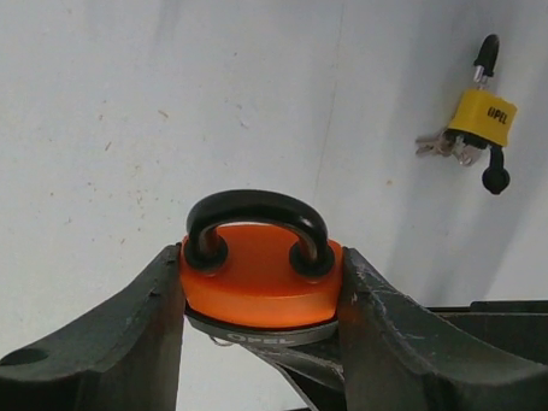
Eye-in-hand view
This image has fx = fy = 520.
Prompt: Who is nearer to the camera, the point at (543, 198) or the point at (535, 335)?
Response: Measured from the camera, the closer of the point at (543, 198) and the point at (535, 335) is the point at (535, 335).

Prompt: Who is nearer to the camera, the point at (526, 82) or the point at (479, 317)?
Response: Measured from the camera, the closer of the point at (526, 82) and the point at (479, 317) is the point at (479, 317).

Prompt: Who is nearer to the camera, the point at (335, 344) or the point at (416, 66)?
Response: Measured from the camera, the closer of the point at (335, 344) and the point at (416, 66) is the point at (335, 344).

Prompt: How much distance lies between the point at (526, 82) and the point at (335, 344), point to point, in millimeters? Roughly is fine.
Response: distance from the point at (526, 82) to the point at (335, 344) is roughly 383 millimeters

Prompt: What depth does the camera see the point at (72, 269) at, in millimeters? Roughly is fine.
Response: Along the camera's viewing axis, the point at (72, 269) is 318 millimeters out.

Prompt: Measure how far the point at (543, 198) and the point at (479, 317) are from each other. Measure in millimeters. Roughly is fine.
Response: Going straight from the point at (543, 198) to the point at (479, 317) covers 385 millimeters.

